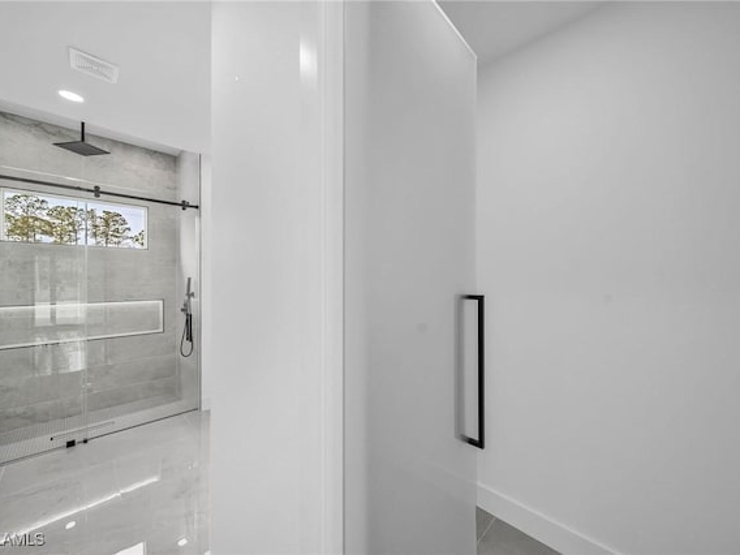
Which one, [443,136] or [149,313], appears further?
[149,313]

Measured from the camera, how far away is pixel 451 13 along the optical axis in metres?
0.90

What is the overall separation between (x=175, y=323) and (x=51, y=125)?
1.92 meters

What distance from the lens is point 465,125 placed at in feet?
2.89

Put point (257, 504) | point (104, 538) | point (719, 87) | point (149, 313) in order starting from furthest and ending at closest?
point (149, 313) > point (104, 538) > point (257, 504) > point (719, 87)

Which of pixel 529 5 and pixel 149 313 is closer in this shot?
pixel 529 5

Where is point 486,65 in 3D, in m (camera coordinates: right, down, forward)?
(0.30, -0.54, 0.89)

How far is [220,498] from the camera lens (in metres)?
1.16

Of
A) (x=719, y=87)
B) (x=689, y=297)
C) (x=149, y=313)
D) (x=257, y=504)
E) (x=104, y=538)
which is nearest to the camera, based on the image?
(x=719, y=87)

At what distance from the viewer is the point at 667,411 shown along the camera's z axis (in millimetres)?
837

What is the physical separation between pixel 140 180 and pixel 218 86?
2.68m

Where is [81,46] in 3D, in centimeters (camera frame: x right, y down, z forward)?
(-152, -122, 182)

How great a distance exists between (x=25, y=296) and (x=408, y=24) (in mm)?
3329

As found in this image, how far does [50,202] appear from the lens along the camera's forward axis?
8.94 ft

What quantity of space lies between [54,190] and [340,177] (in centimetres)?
314

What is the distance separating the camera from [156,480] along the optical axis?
88.9 inches

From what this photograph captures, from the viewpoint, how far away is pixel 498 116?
34.3 inches

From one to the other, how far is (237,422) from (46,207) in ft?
9.34

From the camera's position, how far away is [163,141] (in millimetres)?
2975

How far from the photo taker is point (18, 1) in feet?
5.09

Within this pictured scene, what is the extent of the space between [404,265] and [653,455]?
2.59 ft

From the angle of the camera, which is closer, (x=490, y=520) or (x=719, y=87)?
(x=719, y=87)

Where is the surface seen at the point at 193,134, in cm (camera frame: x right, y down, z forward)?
(-147, -119, 288)
